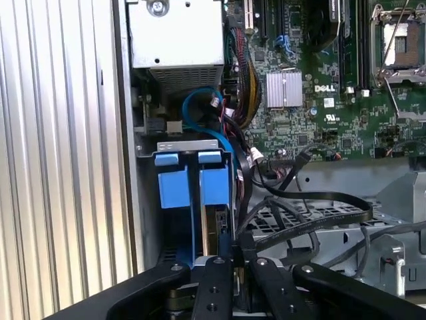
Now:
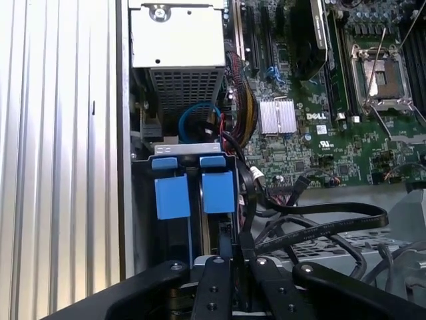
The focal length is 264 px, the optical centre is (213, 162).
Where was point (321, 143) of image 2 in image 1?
[327, 116]
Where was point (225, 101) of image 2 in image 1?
[232, 73]
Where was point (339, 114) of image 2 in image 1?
[348, 88]
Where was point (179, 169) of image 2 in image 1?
[180, 163]
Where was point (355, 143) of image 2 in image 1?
[362, 117]
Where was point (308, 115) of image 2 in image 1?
[316, 87]
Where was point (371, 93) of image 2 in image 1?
[387, 62]
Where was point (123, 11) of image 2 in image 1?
[120, 4]
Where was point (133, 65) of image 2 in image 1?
[133, 66]
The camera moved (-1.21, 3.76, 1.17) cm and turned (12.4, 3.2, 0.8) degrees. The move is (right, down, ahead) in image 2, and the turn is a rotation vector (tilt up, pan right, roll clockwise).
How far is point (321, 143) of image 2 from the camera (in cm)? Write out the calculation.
Match in image 1: (327, 116)
Lens distortion: small
With the camera's turn undone = (327, 116) rotated by (-12.4, -3.2, -0.8) degrees = (308, 173)
Parallax in y = 173 - 143 = 30 px
Pixels from centre = 173 - 162 = 11 px
Depth = (focal length * move down - pixels from centre * move ahead) / parallax = (264 * 3.76 - 11 * 1.17) / 30 = (992.64 - 12.87) / 30 = 979.77 / 30 = 32.7 cm
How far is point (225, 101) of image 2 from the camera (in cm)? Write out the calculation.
Match in image 1: (232, 73)
Lens distortion: small
With the camera's turn undone = (232, 73) rotated by (-12.4, -3.2, -0.8) degrees = (216, 133)
Parallax in y = 133 - 101 = 32 px
Pixels from centre = 133 - 162 = -29 px
Depth = (focal length * move down - pixels from centre * move ahead) / parallax = (264 * 3.76 - (-29) * 1.17) / 32 = (992.64 - (-33.93)) / 32 = 1026.57 / 32 = 32.1 cm
